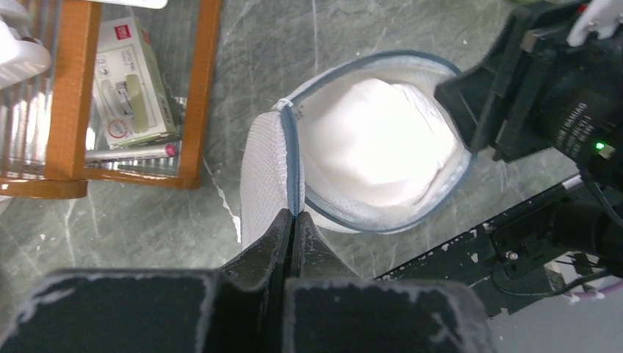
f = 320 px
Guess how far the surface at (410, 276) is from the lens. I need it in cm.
About 38.6 centimeters
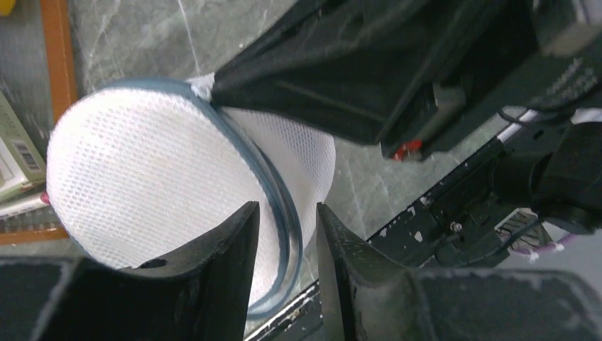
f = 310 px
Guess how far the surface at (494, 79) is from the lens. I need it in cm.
About 8.4 centimeters
